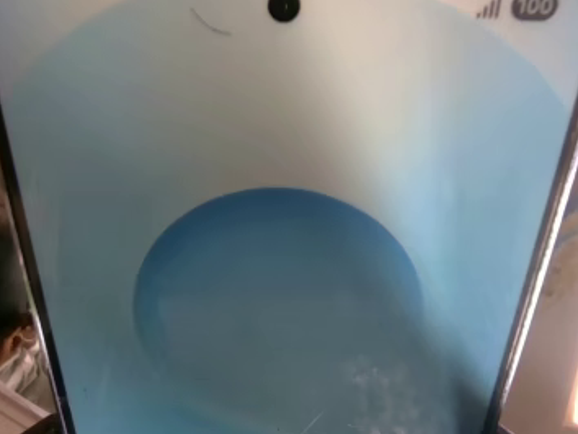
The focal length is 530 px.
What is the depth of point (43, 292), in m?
0.076
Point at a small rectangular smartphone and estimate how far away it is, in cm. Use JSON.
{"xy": [286, 129], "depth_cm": 6.5}
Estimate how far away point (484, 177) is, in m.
0.067
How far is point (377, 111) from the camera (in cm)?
6.4
